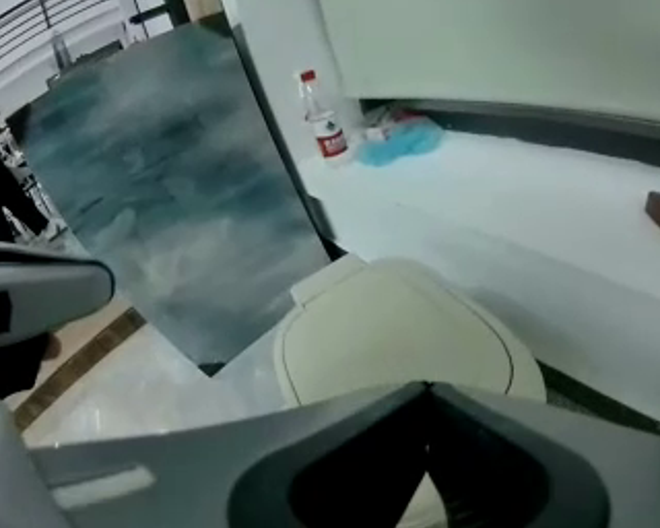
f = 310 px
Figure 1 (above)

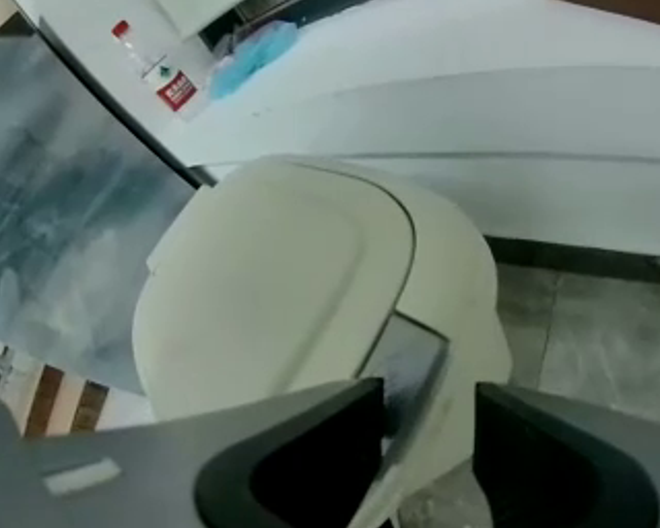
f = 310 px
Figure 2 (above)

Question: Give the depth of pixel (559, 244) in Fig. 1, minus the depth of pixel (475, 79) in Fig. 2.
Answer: 10.7 cm.

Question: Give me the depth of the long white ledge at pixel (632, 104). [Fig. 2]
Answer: 14.0 cm.

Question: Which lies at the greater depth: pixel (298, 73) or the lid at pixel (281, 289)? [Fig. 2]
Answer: Pixel (298, 73).

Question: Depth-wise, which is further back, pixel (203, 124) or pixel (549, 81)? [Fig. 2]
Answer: Pixel (203, 124).

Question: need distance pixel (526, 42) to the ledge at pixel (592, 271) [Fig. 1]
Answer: 35.3 cm.

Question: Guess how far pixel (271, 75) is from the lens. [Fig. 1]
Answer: 69.4 cm.

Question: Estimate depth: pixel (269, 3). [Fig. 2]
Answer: 57.1 cm.

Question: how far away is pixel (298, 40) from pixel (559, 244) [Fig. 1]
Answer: 74.4 cm.

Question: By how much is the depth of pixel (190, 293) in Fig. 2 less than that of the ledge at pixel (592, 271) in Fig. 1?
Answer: 4.1 cm.

